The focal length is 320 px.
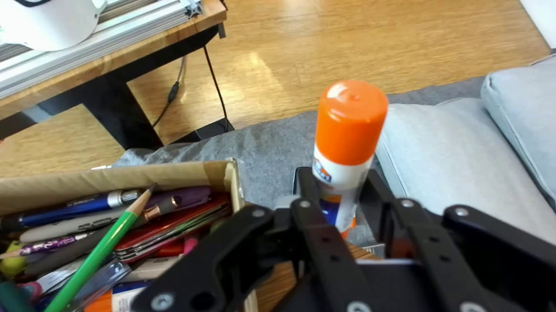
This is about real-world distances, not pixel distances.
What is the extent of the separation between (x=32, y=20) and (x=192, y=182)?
499 mm

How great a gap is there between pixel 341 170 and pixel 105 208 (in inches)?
7.07

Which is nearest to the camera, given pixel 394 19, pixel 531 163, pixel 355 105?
pixel 355 105

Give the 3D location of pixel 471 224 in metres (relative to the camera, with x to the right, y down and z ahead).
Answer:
(0.068, 0.024, 0.113)

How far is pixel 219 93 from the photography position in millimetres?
1467

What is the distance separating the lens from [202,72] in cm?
151.0

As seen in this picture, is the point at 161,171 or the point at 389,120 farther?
the point at 389,120

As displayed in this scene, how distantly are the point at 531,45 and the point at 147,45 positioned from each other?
2047 mm

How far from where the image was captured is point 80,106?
1368 mm

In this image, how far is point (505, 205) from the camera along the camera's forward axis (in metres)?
0.645

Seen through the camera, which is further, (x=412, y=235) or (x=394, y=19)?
(x=394, y=19)

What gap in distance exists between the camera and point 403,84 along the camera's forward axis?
1.596 metres

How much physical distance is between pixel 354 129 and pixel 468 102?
0.850m

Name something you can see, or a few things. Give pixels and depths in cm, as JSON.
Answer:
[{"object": "box", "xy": [186, 173], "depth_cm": 22.2}]

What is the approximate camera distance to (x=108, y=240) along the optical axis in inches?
8.34

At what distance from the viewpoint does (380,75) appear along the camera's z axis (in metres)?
1.603

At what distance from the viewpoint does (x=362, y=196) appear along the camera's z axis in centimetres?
16.9

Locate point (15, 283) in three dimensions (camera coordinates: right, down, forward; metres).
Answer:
(-0.186, 0.089, 0.225)
